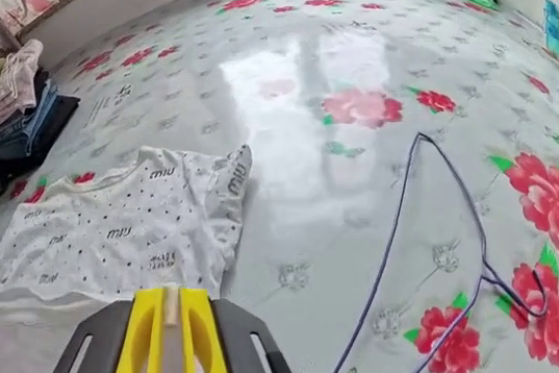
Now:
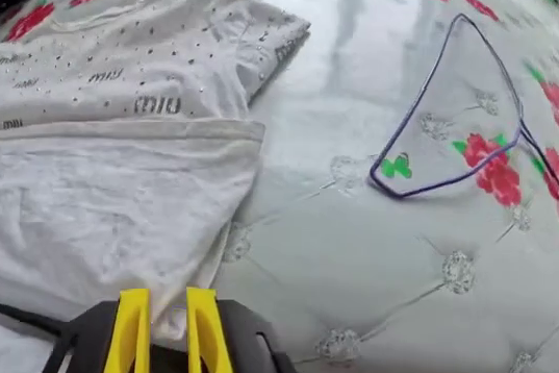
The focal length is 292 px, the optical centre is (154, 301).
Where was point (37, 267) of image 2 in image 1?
out of view
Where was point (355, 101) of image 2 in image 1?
[309, 323]
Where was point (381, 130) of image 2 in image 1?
[331, 350]
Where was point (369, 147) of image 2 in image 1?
[319, 372]
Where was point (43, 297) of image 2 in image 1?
out of view
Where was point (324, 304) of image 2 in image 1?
out of view
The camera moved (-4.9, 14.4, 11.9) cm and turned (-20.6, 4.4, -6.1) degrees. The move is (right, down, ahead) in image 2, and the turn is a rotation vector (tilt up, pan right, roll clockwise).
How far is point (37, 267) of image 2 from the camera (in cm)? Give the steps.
Match in image 1: out of view, so can't triangulate
Estimated depth ≈ 33.8 cm
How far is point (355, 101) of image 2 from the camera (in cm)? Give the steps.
Match in image 1: (309, 323)
Lens distortion: too large to triangulate
Estimated depth ≈ 23.7 cm
